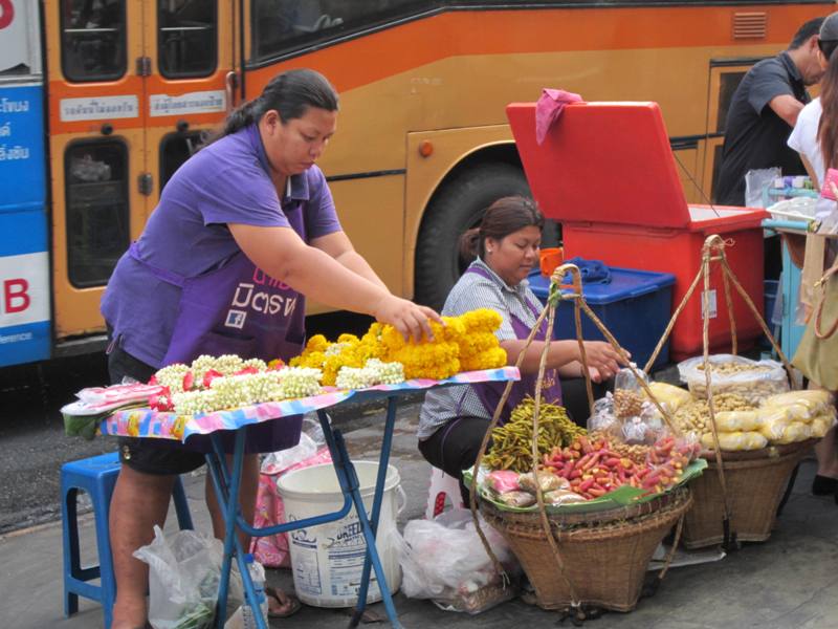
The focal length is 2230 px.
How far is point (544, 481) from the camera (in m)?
6.82
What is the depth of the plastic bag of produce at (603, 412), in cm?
771.4
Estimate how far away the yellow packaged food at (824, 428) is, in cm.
761.6
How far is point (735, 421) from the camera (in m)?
7.52
